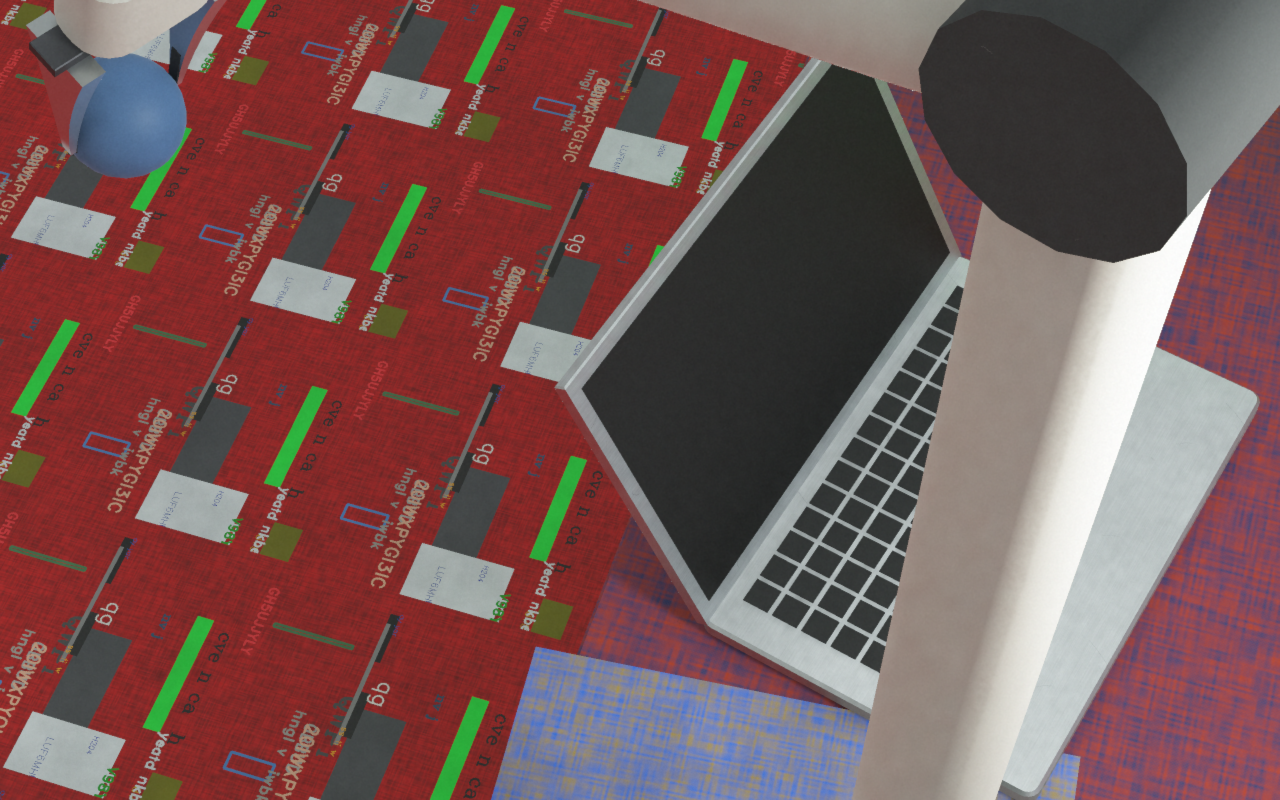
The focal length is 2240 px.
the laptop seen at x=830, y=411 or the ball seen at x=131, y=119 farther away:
laptop
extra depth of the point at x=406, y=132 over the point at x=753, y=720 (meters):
1.30
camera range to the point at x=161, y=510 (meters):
2.27
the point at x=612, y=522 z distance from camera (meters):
2.25
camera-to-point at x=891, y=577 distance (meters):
1.28
